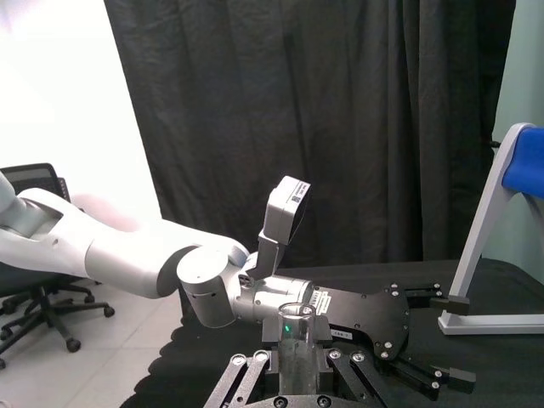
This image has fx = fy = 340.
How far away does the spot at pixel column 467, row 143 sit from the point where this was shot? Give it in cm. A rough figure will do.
75 centimetres
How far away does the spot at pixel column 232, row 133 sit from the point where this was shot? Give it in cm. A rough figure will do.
123 centimetres
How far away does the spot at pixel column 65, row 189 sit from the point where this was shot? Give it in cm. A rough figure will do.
231 centimetres
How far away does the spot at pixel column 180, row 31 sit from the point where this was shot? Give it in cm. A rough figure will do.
120 centimetres
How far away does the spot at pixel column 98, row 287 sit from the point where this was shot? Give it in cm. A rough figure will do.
249 centimetres
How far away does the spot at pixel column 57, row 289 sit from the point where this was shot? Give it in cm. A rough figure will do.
234 centimetres
